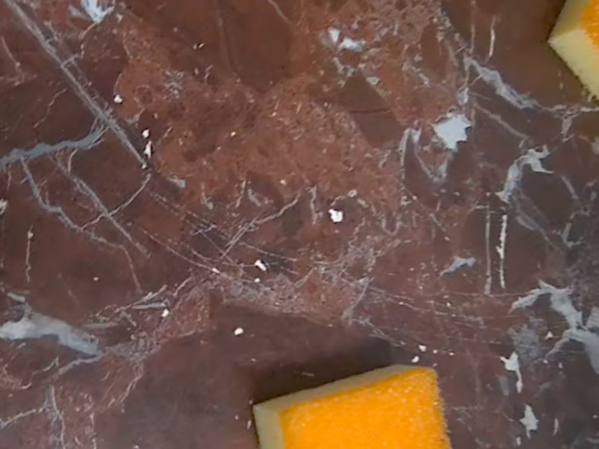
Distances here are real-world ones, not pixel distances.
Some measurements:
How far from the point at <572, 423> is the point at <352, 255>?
My estimate is 13.7 centimetres.
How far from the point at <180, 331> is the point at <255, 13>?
My estimate is 12.6 centimetres.
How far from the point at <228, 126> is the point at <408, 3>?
My estimate is 11.6 centimetres.
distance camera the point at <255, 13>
About 26.5 centimetres from the camera.
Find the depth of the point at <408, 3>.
The camera is 31.9 centimetres from the point at <408, 3>.
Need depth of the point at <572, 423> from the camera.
Looks like 34.2 centimetres.
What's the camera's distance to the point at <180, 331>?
I'd estimate 22.4 centimetres.
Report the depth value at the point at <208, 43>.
The camera is 25.0 centimetres from the point at <208, 43>.
